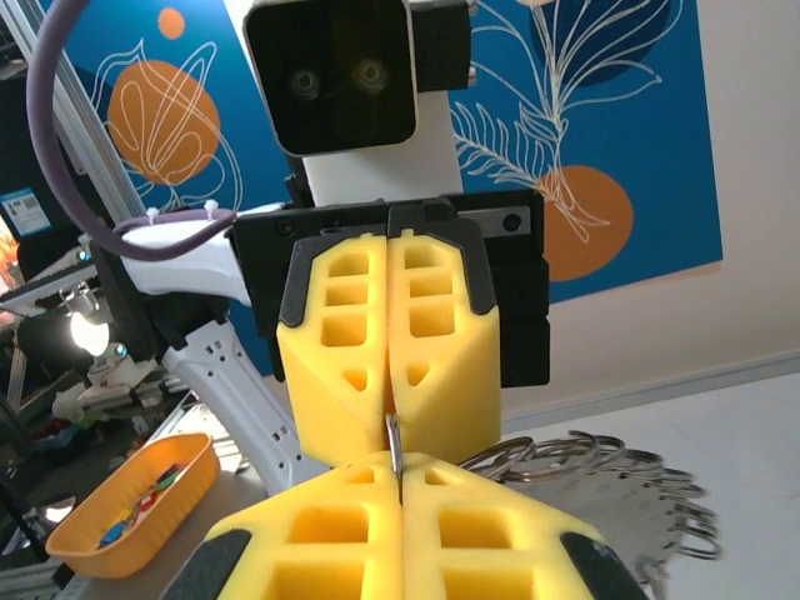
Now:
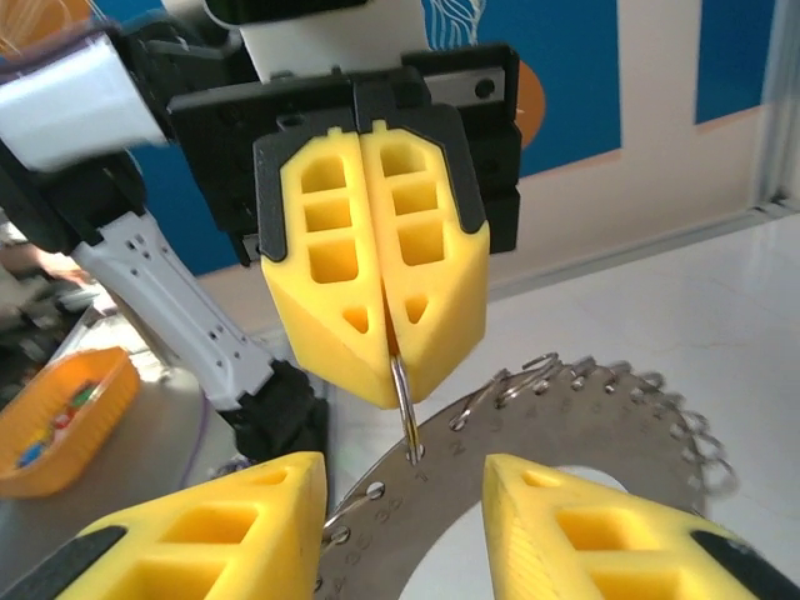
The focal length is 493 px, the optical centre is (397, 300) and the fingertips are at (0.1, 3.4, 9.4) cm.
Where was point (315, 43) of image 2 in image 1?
[365, 180]
